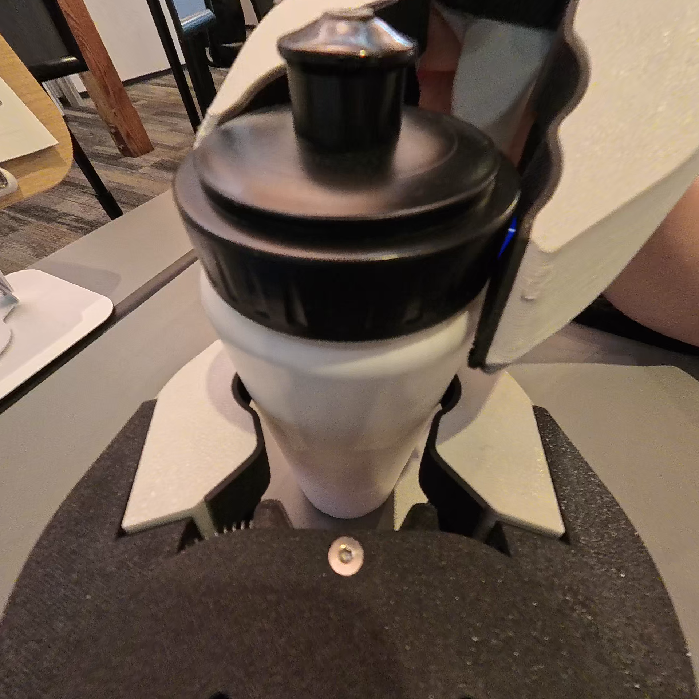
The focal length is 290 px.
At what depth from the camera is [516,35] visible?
0.086 metres

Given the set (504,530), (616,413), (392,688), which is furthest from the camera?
(616,413)

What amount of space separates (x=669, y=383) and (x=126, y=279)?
22.51 inches

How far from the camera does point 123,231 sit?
0.411 metres

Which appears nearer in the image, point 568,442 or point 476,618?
point 476,618

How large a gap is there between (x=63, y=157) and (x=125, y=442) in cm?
29.7

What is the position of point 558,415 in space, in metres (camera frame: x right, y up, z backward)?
(0.175, -0.055, -0.246)

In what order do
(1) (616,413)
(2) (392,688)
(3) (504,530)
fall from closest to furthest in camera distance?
(2) (392,688), (3) (504,530), (1) (616,413)

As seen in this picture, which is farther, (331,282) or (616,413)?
(616,413)

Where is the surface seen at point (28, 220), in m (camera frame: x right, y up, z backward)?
(-1.961, 0.788, -1.790)

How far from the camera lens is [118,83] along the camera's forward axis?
206.6cm

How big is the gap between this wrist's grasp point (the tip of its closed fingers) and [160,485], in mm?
98

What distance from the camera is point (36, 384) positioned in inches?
10.22

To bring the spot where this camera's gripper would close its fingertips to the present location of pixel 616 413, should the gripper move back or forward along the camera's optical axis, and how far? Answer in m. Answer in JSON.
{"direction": "forward", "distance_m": 0.102}

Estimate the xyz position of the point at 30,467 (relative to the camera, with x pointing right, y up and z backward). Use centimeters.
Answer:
(-23.5, -8.7, -21.6)

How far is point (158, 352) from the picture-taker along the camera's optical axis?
282 mm

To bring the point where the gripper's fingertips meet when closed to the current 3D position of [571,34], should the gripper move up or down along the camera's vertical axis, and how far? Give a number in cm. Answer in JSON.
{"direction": "up", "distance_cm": 5.4}

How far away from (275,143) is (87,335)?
35.2 centimetres

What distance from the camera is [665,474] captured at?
0.217 m

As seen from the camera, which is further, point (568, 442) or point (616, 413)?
point (616, 413)

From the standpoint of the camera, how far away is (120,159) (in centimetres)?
233.8

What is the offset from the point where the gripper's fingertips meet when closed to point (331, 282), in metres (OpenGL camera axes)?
(-0.002, 0.002, 0.102)

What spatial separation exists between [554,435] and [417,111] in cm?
8.5

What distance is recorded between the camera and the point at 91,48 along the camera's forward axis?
189.2cm

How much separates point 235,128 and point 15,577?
0.923 feet

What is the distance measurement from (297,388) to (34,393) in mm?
326

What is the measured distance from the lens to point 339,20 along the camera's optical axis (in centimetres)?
4.6
